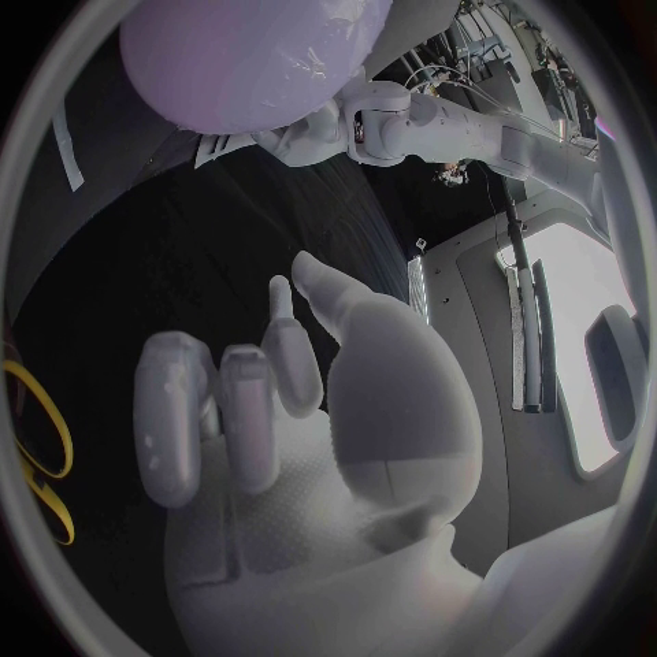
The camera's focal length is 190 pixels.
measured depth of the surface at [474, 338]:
1.44 m
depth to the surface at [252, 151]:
0.73 m
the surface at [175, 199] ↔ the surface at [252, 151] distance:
0.51 m
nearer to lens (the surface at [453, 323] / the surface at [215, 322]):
The surface at [215, 322]
